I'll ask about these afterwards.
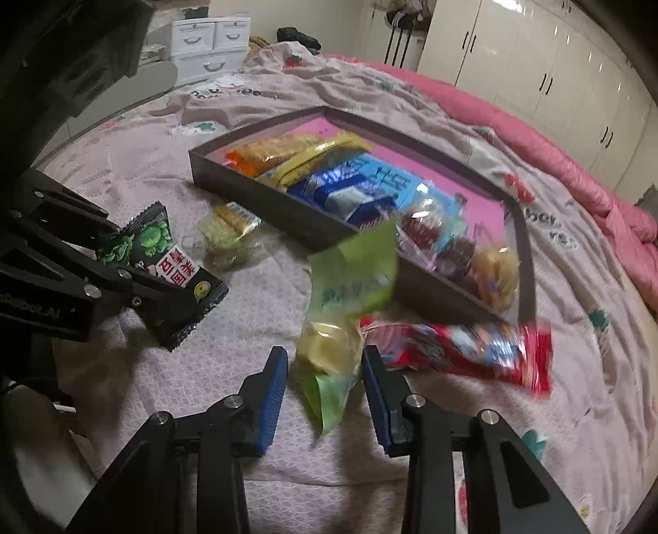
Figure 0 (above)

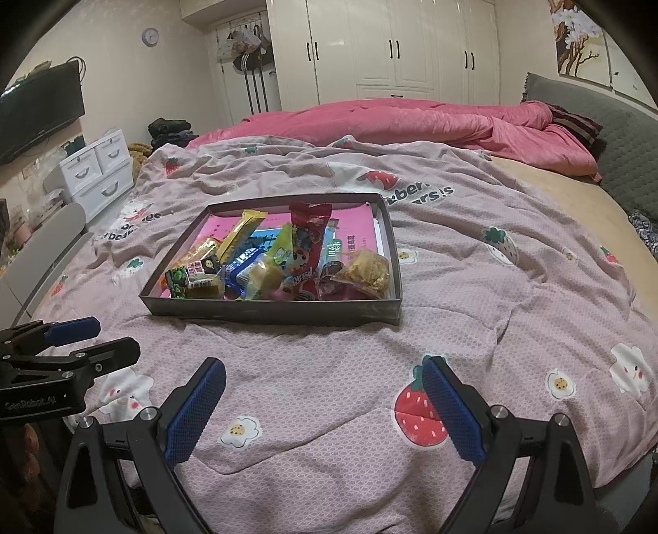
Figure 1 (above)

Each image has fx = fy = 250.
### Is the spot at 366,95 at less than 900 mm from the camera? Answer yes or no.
no

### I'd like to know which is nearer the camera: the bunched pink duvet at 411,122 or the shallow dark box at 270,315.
The shallow dark box sits closer.

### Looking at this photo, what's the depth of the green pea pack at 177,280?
Approximately 257 mm.

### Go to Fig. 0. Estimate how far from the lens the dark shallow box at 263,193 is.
Somewhere near 163 mm.

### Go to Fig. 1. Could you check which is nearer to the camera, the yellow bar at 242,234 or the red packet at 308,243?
The red packet is in front.

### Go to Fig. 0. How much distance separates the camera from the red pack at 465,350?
Roughly 102 mm.

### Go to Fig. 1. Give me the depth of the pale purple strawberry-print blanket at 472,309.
216 mm or so.

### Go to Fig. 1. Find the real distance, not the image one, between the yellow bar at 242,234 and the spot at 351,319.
About 186 mm, straight-line.

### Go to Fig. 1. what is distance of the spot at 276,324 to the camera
The camera is 245 mm from the spot at 276,324.

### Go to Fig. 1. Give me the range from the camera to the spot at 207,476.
About 129 mm from the camera.

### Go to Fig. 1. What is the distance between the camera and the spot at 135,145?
I'd estimate 1242 mm.

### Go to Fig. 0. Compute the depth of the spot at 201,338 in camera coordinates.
Estimated at 119 mm.

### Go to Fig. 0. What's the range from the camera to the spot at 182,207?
About 178 mm.

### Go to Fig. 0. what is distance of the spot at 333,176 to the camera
It's 186 mm away.

